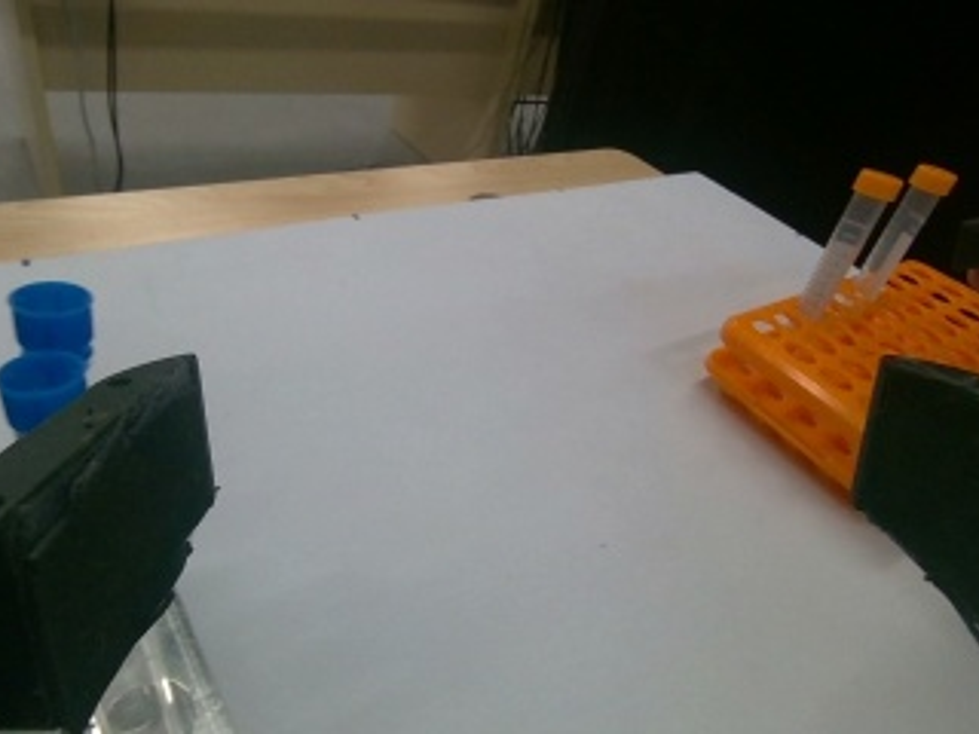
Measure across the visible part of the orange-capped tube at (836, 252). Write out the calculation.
Actual size ≈ 8.0 cm
Opposite edges: (802, 308), (883, 175)
Apparent size = √((883 - 802)² + (308 - 175)²) = 156 px
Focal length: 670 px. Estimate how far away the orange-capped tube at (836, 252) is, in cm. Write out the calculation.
Distance from the camera = focal length × actual size / apparent size = 670 × 8.0 / 156 = 34.4 cm
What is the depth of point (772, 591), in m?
0.288
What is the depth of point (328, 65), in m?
1.620
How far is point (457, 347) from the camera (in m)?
0.374
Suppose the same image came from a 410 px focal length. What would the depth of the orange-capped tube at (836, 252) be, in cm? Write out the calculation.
Distance from the camera = focal length × actual size / apparent size = 410 × 8.0 / 156 = 21.0 cm
